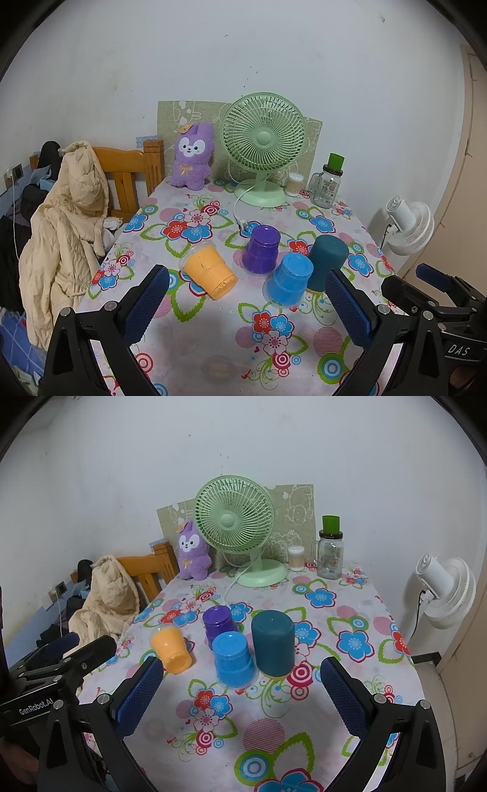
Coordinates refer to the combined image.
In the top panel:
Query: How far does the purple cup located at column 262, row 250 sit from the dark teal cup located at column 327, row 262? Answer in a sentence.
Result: A straight line from the dark teal cup located at column 327, row 262 to the purple cup located at column 262, row 250 would be 11.3 centimeters long.
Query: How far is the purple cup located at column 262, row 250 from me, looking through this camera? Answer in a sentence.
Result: In this image, the depth of the purple cup located at column 262, row 250 is roughly 31.5 centimeters.
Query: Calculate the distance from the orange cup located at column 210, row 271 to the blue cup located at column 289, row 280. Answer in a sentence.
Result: The direct distance between the orange cup located at column 210, row 271 and the blue cup located at column 289, row 280 works out to 12.1 centimeters.
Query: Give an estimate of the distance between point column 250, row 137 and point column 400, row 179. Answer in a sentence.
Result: Measured point to point, point column 250, row 137 and point column 400, row 179 are 83.5 centimeters apart.
